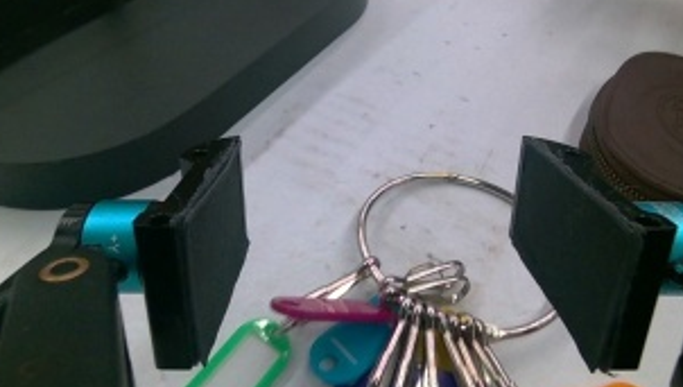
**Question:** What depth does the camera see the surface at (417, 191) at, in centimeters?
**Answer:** About 23.1 centimeters.

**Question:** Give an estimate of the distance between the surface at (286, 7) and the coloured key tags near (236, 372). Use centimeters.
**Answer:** 24.0 centimeters

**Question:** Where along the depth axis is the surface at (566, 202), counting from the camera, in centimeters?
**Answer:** 9.2 centimeters.

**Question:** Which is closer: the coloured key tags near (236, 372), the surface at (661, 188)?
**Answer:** The coloured key tags near (236, 372), it seems.

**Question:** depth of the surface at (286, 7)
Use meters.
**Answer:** It's roughly 0.324 meters from the lens.

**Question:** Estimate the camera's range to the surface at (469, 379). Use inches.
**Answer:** Roughly 6.5 inches.

